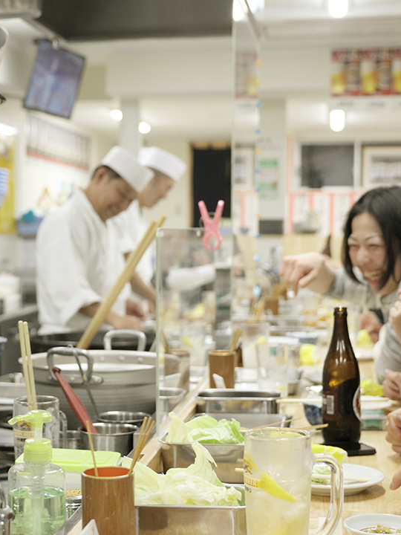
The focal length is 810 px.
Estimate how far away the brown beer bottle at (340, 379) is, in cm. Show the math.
Edge pixels: (339, 307), (342, 448)
Actual span ~ 33.9 cm
Apparent span = sqrt((342 - 339)**2 + (448 - 307)**2) = 141 px
Depth = focal length * actual span / apparent span = 810 * 33.9 / 141 = 194.7 cm
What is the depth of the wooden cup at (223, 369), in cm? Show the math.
Edge pixels: (222, 350), (222, 387)
Actual span ~ 11.4 cm
Apparent span = 387 - 350 = 37 px
Depth = focal length * actual span / apparent span = 810 * 11.4 / 37 = 249.6 cm
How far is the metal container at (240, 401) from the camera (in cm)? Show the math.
Edge pixels: (198, 395), (280, 396)
Actual span ~ 20.9 cm
Apparent span = sqrt((280 - 198)**2 + (396 - 395)**2) = 82 px
Depth = focal length * actual span / apparent span = 810 * 20.9 / 82 = 206.5 cm
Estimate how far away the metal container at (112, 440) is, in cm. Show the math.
Edge pixels: (92, 438), (133, 438)
Actual span ~ 7.8 cm
Apparent span = 133 - 92 = 41 px
Depth = focal length * actual span / apparent span = 810 * 7.8 / 41 = 154.1 cm
